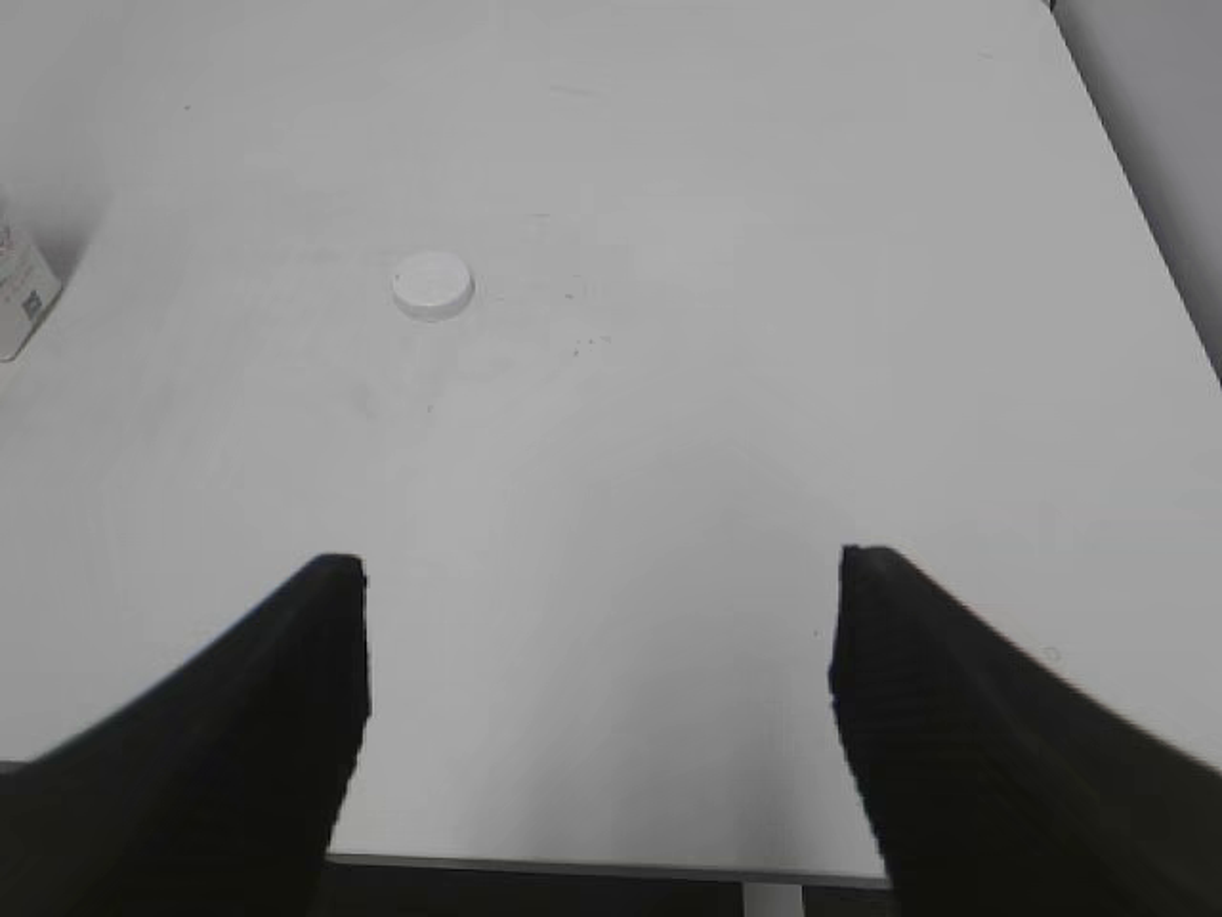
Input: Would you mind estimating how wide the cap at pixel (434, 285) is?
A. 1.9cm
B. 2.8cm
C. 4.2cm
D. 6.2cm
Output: C
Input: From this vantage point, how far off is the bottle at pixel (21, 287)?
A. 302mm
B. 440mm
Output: B
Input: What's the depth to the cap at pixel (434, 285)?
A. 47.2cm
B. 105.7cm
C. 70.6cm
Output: A
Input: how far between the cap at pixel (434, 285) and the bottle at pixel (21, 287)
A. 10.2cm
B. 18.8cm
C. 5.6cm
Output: B
